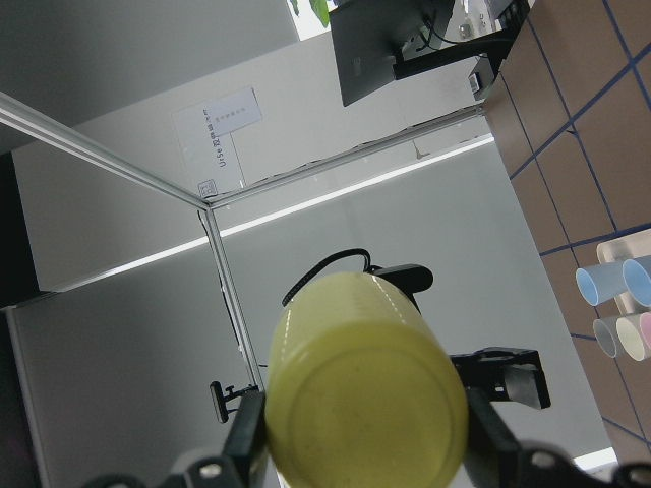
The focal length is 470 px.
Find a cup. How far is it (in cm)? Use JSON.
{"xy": [600, 282], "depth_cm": 88.0}
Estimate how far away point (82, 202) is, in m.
2.698
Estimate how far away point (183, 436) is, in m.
2.461
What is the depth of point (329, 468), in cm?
14.5
